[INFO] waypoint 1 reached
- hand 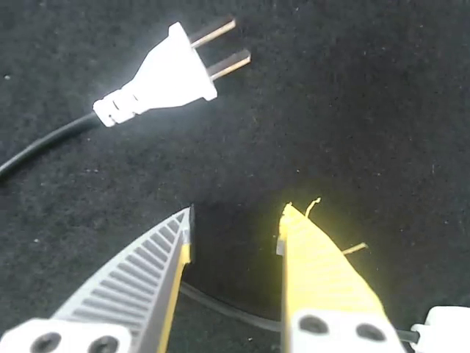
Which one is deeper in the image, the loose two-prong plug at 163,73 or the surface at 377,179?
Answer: the surface at 377,179
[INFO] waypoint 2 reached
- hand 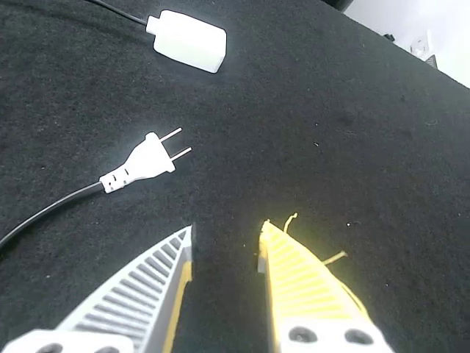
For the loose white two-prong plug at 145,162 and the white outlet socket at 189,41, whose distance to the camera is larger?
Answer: the white outlet socket
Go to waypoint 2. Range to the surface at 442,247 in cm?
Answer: about 25.7 cm
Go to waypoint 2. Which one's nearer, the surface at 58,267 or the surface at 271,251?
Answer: the surface at 271,251
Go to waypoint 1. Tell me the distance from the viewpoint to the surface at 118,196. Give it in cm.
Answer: about 12.2 cm
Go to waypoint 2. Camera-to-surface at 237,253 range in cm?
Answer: about 19.2 cm
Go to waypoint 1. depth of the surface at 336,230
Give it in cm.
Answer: about 14.0 cm
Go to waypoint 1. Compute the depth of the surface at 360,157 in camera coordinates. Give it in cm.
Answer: about 13.8 cm
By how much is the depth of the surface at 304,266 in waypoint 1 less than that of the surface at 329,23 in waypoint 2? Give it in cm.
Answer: 24.8 cm
